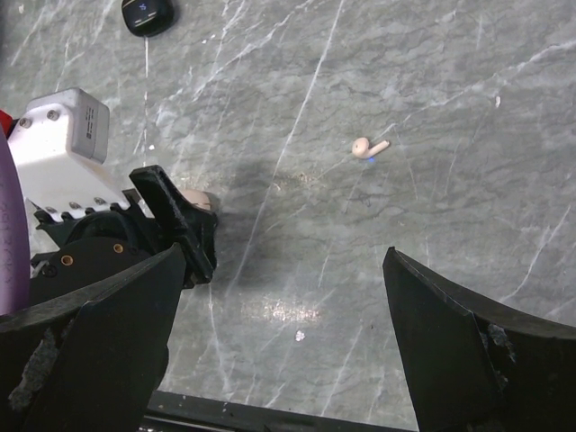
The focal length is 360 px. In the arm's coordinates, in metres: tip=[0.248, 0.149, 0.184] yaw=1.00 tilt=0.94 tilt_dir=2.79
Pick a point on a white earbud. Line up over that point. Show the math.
White earbud: pixel (361, 148)
Where the gripper would land: (346, 240)
Error right in the picture ≈ 0.015 m
Error up in the picture ≈ 0.080 m
Picture right, in the arm's axes = (cos(yaw), sin(yaw)) = (cos(1.00), sin(1.00)) = (0.540, 0.841)
Picture up, in the arm's axes = (-sin(yaw), cos(yaw)) = (-0.841, 0.540)
Move = error right · picture right + error up · picture up = 0.015 · (0.540, 0.841) + 0.080 · (-0.841, 0.540) = (-0.059, 0.056) m
Goal = tip + move = (0.248, 0.149) + (-0.059, 0.056) = (0.189, 0.205) m
Length of the move = √((-0.059)² + 0.056²) = 0.081 m
Already lined up (within 0.02 m)? 0.081 ≥ 0.02, so no
